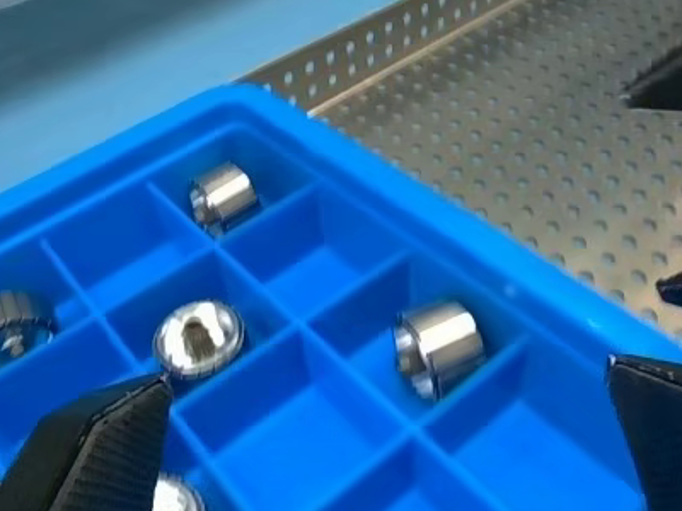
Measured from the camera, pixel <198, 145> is 295 mm away.
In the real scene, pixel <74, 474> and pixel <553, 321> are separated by 158 mm, point to point.
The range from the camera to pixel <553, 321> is 199 mm.
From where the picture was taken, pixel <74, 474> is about 70 mm away.
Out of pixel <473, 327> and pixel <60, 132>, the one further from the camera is pixel <60, 132>.
